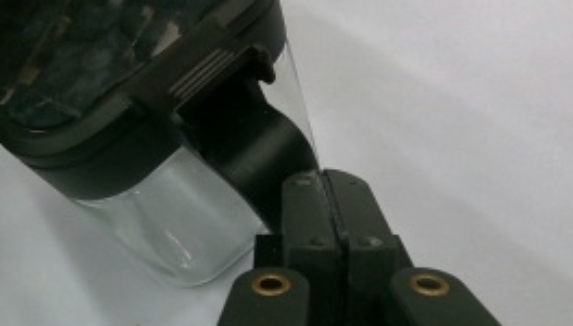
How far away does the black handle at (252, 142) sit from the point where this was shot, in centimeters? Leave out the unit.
8.8
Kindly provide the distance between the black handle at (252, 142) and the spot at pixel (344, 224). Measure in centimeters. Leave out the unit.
2.3
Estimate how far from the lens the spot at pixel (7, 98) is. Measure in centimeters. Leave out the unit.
10.9
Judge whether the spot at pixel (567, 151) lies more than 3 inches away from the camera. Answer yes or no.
yes
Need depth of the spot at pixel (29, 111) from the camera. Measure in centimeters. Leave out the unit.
10.5
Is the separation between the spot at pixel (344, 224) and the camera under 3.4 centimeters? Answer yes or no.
no
